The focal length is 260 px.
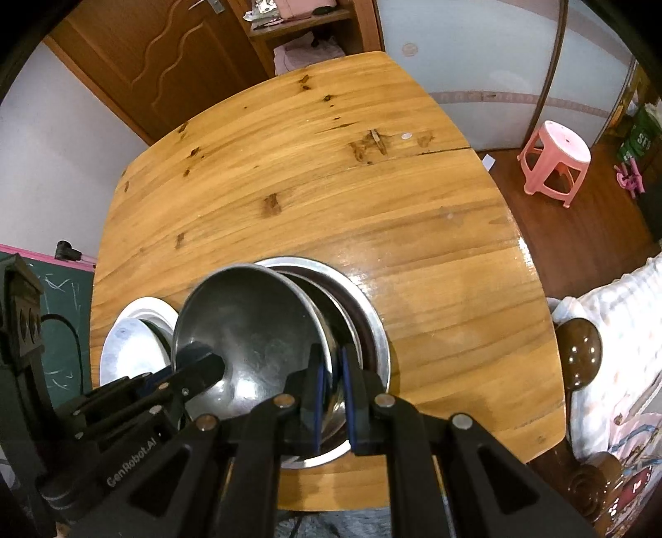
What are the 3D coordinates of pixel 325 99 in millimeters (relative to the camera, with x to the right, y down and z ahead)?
(-10, -276, 303)

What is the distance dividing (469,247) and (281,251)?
177 millimetres

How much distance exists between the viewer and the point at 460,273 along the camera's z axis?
197 millimetres

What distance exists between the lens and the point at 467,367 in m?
0.176

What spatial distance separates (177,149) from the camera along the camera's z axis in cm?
36.6

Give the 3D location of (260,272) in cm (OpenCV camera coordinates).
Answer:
(-3.9, -0.7, 13.4)

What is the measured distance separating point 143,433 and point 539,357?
0.897ft

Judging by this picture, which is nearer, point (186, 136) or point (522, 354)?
point (522, 354)

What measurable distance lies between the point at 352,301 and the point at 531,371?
0.172m

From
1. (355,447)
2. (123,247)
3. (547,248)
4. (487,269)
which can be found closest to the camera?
(355,447)

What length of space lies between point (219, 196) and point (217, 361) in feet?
0.754

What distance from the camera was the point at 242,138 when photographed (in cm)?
31.6

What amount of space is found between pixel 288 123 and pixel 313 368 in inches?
13.17

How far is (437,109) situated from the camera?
0.254 metres

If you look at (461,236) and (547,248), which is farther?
(547,248)

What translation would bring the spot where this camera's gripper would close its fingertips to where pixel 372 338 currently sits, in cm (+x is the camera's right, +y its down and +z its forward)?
(2.3, -0.4, 2.3)

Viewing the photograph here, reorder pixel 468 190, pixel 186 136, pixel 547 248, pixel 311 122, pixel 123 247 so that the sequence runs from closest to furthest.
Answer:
pixel 468 190 < pixel 311 122 < pixel 123 247 < pixel 186 136 < pixel 547 248

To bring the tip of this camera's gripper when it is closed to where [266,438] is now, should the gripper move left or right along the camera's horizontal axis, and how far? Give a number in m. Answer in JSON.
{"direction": "left", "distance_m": 0.019}

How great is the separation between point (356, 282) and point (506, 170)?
1.184 metres

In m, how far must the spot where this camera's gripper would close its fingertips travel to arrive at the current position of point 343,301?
0.039

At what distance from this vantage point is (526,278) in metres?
0.180

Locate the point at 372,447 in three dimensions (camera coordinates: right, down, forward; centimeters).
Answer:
(1.2, 4.8, 6.4)

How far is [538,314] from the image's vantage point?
16.9 cm

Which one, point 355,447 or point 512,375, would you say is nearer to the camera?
point 355,447

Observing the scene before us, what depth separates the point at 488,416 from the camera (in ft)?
0.523

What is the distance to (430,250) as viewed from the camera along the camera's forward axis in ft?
0.684

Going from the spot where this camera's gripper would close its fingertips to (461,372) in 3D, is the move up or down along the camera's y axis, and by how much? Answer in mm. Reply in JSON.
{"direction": "down", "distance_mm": 34}
